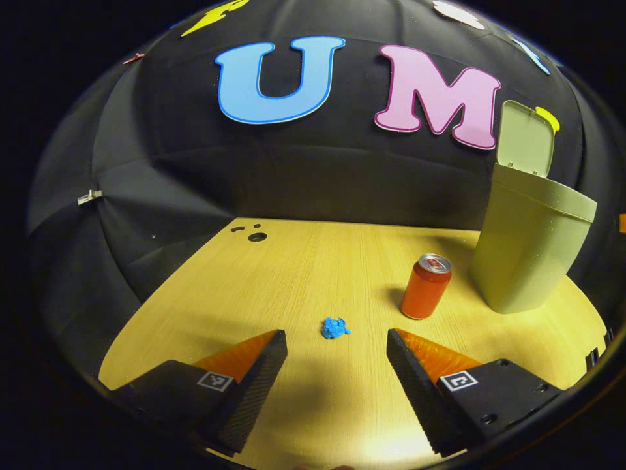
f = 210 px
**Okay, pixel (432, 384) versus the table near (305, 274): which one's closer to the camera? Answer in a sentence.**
Pixel (432, 384) sits closer.

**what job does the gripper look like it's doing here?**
Probably picking up trash for the bin

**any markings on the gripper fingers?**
Yes, each finger has a black and white square tag on it.

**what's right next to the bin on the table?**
A red can is standing just to the left of the bin.

